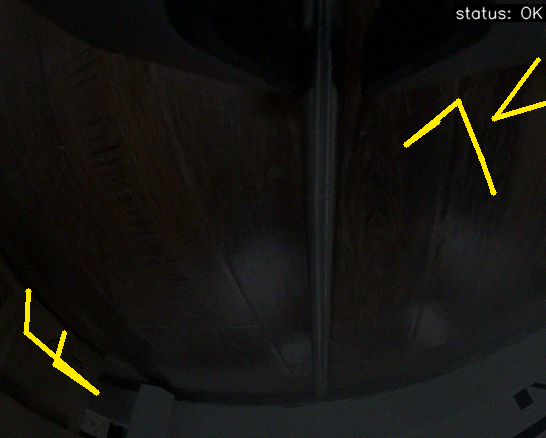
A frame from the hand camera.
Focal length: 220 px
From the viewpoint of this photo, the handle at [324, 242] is 15 cm away.
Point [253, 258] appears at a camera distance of 16 cm.
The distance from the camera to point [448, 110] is 9 cm.
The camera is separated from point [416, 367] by 28 cm.
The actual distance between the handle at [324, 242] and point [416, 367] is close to 34 cm.
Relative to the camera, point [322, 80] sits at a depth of 9 cm.
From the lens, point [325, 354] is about 24 cm away.
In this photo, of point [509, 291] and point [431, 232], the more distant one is point [509, 291].
